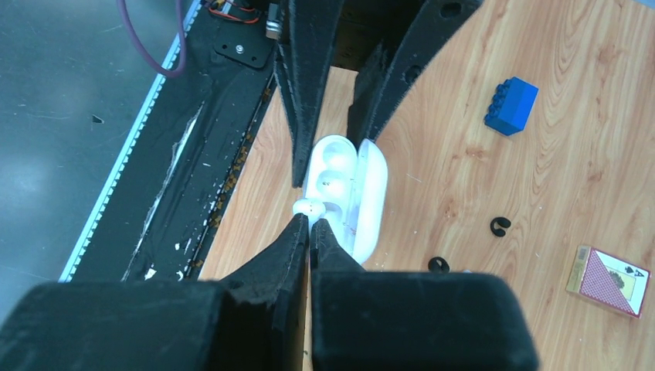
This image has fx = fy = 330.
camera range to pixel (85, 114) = 0.40 m
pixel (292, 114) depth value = 0.19 m
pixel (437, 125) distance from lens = 0.45 m
